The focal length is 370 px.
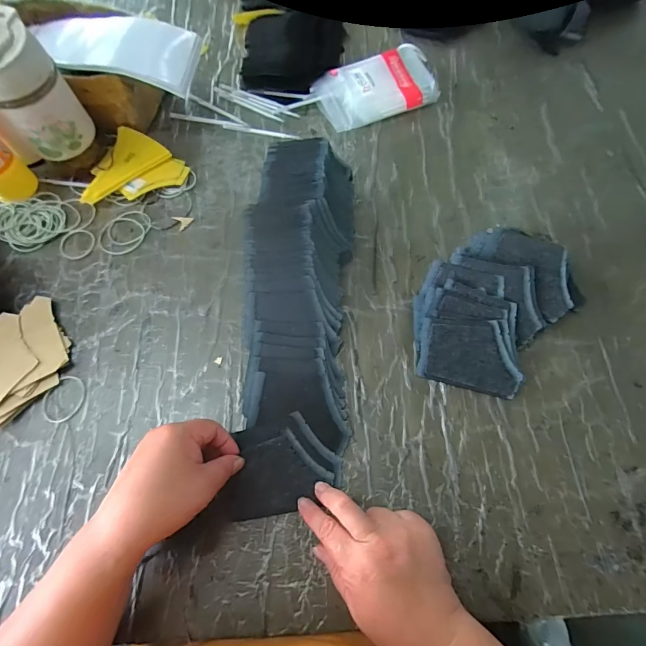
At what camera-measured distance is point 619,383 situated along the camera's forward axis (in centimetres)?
39.2

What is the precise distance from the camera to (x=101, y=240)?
45.3 centimetres

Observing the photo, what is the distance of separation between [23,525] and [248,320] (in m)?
0.279

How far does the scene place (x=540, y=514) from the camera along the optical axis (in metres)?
0.345

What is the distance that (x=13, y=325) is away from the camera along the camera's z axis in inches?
15.56

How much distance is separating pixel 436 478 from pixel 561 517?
0.385ft

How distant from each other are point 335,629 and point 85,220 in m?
0.525

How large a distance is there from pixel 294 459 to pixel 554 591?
10.04 inches

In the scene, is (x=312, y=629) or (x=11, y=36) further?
(x=11, y=36)

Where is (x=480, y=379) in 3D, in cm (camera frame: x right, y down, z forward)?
(16.3, 5.9, 38.2)

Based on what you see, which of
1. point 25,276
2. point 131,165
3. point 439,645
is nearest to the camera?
point 439,645

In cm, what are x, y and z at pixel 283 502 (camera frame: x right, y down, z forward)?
(-3.7, 16.9, 34.6)

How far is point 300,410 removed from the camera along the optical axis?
374mm

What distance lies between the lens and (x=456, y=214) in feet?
1.562

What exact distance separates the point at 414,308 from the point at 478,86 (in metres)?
0.388

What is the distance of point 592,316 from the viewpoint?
41.9 centimetres

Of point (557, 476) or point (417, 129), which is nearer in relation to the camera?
point (557, 476)

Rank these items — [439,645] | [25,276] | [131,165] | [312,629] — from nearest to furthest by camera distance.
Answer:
[439,645], [312,629], [25,276], [131,165]

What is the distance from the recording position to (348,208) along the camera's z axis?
445mm

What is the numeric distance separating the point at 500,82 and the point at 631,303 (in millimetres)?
373

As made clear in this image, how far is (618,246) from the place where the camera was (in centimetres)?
44.6

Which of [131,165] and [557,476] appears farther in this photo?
[131,165]

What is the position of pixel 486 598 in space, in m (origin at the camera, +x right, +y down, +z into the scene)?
(0.141, 0.238, 0.317)
